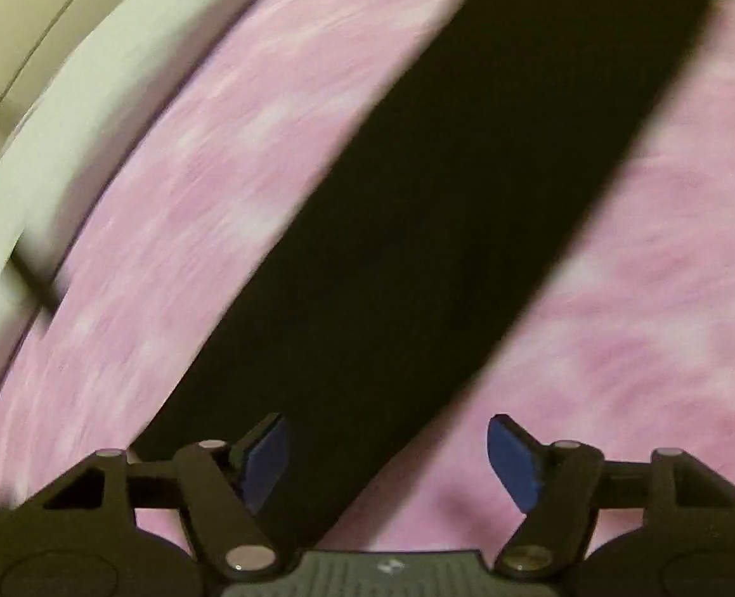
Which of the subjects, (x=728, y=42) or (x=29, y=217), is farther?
(x=29, y=217)

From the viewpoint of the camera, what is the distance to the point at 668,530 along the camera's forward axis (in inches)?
2.27

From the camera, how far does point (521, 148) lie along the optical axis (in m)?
0.27

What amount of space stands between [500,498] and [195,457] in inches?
6.23

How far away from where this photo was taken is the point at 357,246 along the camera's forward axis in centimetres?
30.7

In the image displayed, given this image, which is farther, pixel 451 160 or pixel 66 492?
pixel 451 160

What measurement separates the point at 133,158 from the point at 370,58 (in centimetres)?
44.5

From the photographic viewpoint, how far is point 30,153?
0.69m

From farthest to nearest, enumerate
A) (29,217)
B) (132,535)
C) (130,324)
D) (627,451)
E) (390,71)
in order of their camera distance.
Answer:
(29,217), (130,324), (390,71), (627,451), (132,535)

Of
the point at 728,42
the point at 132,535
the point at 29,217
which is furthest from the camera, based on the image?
the point at 29,217

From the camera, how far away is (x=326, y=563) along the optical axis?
60 millimetres

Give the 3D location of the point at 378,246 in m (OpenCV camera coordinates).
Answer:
(0.007, -0.033, 0.298)

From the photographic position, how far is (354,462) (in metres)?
0.25

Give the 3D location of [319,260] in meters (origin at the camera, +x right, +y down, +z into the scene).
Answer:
(-0.033, -0.026, 0.318)

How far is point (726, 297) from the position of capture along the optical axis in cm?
17.3

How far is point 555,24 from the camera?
0.29 meters

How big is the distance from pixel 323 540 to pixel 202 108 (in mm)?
548

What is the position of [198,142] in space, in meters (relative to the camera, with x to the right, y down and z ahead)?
(-0.208, -0.190, 0.531)

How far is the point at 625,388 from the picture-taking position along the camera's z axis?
7.42 inches

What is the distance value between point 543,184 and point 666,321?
106mm

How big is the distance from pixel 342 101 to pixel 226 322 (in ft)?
0.73

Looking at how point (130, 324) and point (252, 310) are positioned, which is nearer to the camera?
point (252, 310)

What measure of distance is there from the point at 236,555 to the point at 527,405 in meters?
0.18
